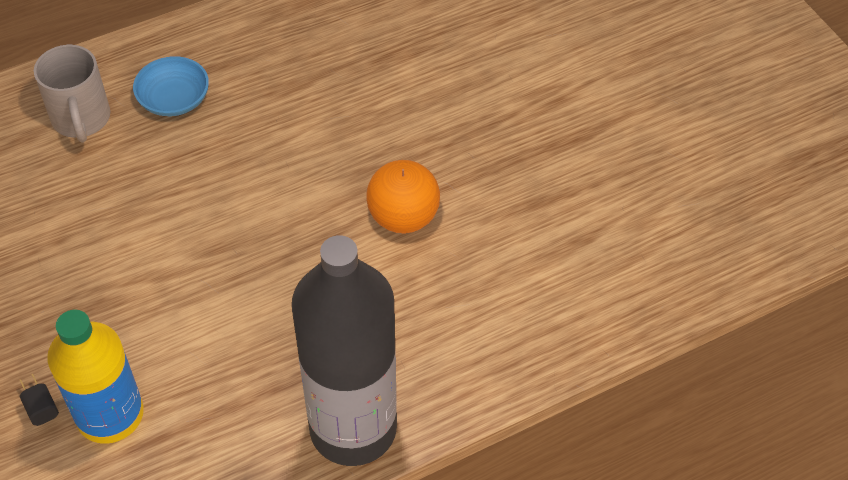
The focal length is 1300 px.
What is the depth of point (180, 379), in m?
1.33
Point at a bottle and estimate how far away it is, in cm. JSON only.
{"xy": [94, 378], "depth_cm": 118.7}
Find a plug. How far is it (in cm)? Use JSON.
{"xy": [38, 403], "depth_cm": 128.2}
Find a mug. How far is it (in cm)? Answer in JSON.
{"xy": [75, 103], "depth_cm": 144.4}
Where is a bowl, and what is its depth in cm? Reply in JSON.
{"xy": [171, 86], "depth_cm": 154.9}
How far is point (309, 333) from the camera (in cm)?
108.7
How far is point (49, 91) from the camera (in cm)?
144.6
